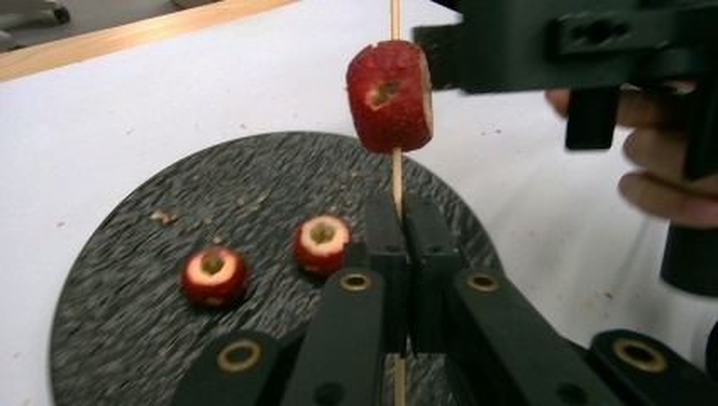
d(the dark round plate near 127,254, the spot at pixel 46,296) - 4.6 centimetres
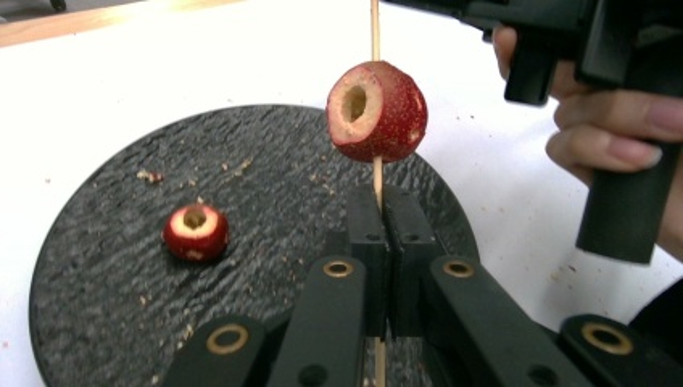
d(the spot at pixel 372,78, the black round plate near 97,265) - 15.2 centimetres
